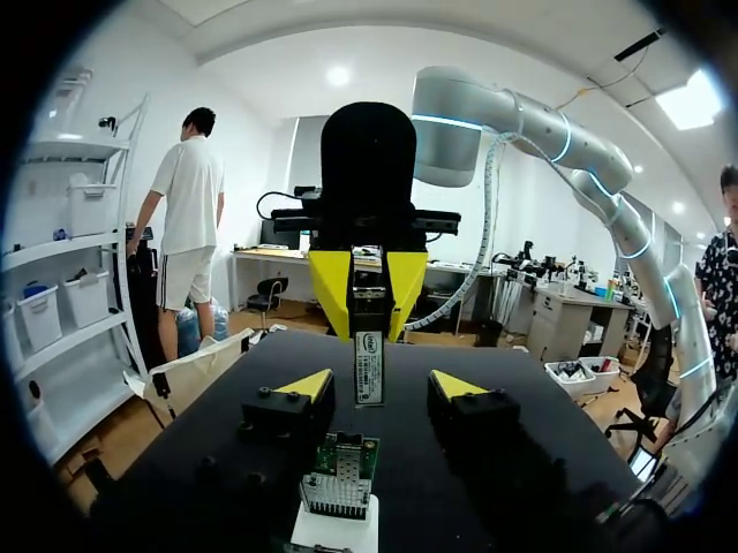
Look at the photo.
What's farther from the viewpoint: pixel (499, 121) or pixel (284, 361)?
Pixel (284, 361).

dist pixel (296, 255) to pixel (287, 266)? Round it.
53 cm.

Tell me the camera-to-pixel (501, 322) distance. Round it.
241 cm.

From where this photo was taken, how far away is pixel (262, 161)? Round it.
262 cm.

